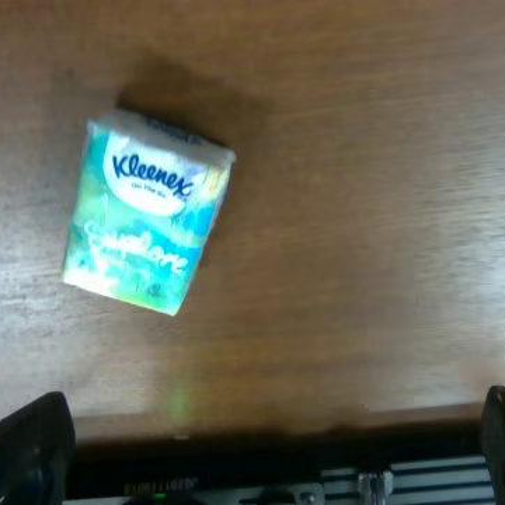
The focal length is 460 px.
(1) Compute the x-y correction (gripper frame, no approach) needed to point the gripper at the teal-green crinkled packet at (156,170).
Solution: left 4.3 centimetres, up 2.8 centimetres
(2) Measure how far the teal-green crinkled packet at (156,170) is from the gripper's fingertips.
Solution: 9.9 centimetres
